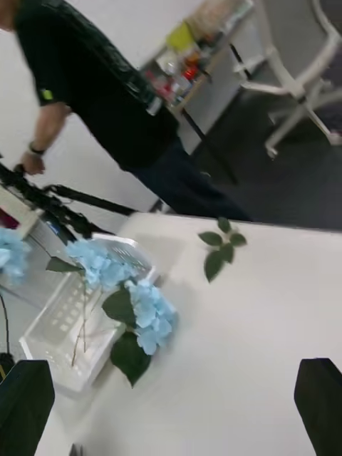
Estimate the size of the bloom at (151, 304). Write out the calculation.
True size ≈ 13.6 cm
Edge pixels: (146, 280), (160, 346)
Apparent size = √((160 - 146)² + (346 - 280)²) = 67 px
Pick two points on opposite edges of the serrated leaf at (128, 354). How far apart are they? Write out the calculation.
True size ≈ 8.3 cm
Edge pixels: (117, 341), (144, 373)
Apparent size = √((144 - 117)² + (373 - 341)²) = 42 px
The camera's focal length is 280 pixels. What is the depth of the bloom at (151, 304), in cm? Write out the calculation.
Distance from the camera = focal length · true size / apparent size = 280 · 13.6 / 67 = 56.8 cm
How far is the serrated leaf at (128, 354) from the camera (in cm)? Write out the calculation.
Distance from the camera = focal length · true size / apparent size = 280 · 8.3 / 42 = 55.3 cm
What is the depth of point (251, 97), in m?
2.730
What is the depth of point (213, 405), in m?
0.431
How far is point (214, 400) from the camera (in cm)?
43.6
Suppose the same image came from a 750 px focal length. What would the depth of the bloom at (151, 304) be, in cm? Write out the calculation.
Distance from the camera = focal length · true size / apparent size = 750 · 13.6 / 67 = 152.2 cm
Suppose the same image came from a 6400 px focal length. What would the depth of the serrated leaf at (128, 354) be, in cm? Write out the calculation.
Distance from the camera = focal length · true size / apparent size = 6400 · 8.3 / 42 = 1264.8 cm
